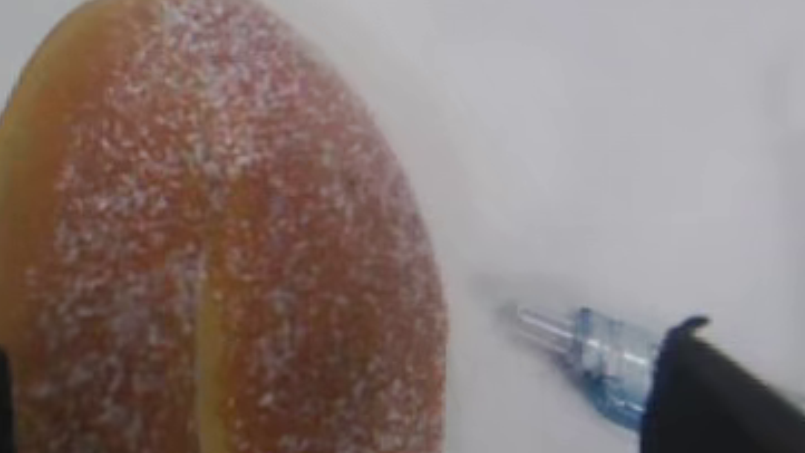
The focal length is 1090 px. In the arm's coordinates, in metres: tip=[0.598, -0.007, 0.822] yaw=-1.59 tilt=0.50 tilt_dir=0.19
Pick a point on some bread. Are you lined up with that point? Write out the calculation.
Bread: pixel (217, 347)
Going straight down, the gripper lands at: (335, 402)
Offset right in the image ≈ -0.013 m
Offset up in the image ≈ 0.007 m
Image right, in the arm's axes = (cos(yaw), sin(yaw)) = (cos(-1.59), sin(-1.59)) = (-0.019, -1.000)
Image up, in the arm's axes = (-sin(yaw), cos(yaw)) = (1.000, -0.019)
Move = offset right × image right + offset up × image up = -0.013 × (-0.019, -1.000) + 0.007 × (1.000, -0.019) = (0.007, 0.013) m
New position = tip + move = (0.598, -0.007) + (0.007, 0.013) = (0.605, 0.006) m
Length of the move = √(0.007² + 0.013²) = 0.015 m
Lined up (within 0.02 m)? 0.015 < 0.02, so yes
